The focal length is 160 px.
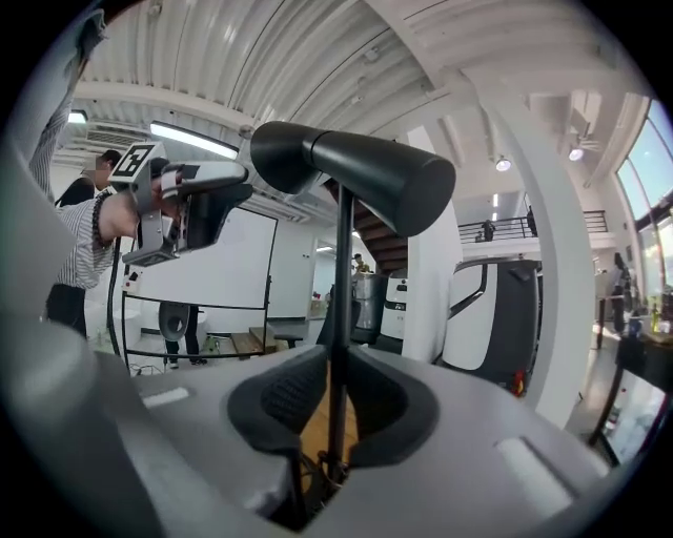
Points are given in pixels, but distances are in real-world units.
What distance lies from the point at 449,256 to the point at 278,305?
3.287m

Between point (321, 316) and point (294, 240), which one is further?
point (321, 316)

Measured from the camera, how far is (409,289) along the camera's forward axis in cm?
105.8

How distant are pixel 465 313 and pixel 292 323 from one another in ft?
11.038

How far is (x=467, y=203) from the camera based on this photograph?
5127 mm

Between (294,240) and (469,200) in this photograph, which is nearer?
(294,240)

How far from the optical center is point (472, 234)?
16.211 feet

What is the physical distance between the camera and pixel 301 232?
375.8 centimetres

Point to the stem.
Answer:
(341, 272)

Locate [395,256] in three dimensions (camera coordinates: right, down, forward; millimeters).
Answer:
(1089, -224, 2879)

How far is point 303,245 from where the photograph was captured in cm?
378.6

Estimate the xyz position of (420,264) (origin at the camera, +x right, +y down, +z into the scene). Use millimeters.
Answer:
(566, -31, 1023)

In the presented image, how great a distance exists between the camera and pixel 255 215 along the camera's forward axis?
52.85 inches

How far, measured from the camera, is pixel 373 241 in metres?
2.951

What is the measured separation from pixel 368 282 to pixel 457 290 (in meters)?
1.398

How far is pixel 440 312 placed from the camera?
1419mm

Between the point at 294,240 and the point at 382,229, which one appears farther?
the point at 294,240

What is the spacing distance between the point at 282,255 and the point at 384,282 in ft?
7.447
